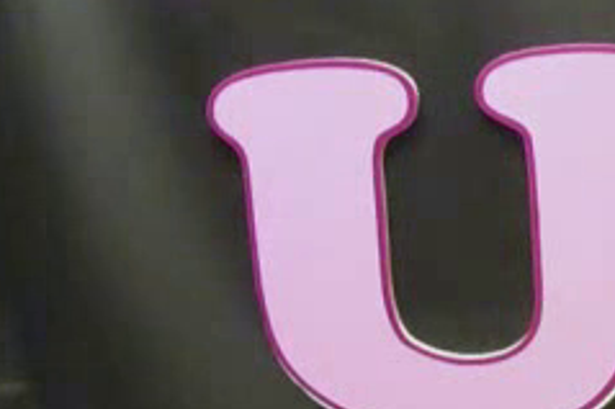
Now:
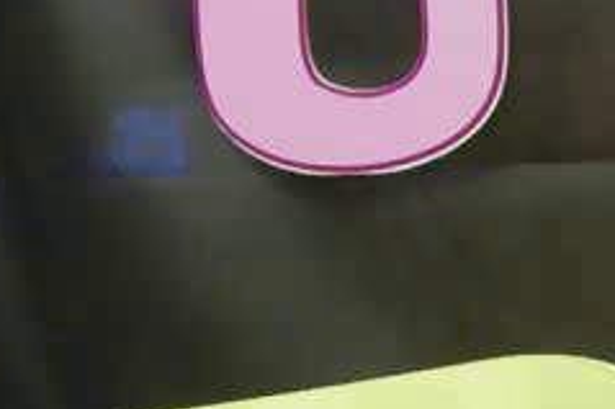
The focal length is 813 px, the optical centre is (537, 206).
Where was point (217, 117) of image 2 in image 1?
[290, 370]
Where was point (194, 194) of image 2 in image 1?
out of view
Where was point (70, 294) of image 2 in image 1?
out of view
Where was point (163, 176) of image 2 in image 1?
out of view
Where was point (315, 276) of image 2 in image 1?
out of view
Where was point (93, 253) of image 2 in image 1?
out of view
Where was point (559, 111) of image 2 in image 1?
out of view
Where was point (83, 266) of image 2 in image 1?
out of view
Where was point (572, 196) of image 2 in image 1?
out of view
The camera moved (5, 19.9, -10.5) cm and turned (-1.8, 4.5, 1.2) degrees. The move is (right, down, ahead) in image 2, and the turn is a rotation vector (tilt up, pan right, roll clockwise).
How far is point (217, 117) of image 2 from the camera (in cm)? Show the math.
Match in image 1: (290, 370)
Lens distortion: too large to triangulate
Depth: about 62.4 cm
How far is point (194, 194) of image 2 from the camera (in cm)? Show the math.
Match in image 1: out of view, so can't triangulate
Depth: about 63.4 cm
